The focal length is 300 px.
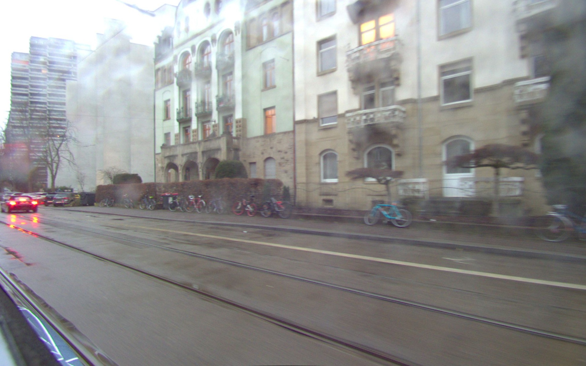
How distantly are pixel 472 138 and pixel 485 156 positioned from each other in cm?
524

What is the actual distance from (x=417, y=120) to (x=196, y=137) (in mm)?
19404

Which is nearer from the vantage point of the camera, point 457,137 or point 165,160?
point 457,137

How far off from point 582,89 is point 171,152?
26.9 metres

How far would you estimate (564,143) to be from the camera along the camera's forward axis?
8185mm

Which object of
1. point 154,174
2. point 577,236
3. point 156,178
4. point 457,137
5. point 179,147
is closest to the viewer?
point 577,236

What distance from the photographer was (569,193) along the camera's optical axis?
821cm

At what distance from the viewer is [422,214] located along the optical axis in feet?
39.9

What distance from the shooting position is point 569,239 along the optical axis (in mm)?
7713

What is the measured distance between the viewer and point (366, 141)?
685 inches

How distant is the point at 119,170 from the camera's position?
43930 mm

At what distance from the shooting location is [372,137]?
677 inches

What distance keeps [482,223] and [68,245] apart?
12.1 m

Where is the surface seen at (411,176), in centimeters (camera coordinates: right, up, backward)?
(637, 28, -1581)

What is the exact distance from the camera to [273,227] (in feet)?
37.4

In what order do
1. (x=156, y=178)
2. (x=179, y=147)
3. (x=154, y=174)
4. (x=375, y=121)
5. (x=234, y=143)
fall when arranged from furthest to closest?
(x=154, y=174) → (x=156, y=178) → (x=179, y=147) → (x=234, y=143) → (x=375, y=121)

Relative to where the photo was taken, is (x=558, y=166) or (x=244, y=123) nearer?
(x=558, y=166)

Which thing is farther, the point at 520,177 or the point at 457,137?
the point at 457,137

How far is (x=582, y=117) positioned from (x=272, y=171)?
17234mm

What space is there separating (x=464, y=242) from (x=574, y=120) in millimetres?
4300

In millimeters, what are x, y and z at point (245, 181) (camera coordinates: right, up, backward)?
(-2452, 38, -17398)

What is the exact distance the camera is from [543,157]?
9.67m

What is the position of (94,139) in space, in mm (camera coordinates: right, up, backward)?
(-34277, 7272, -53847)
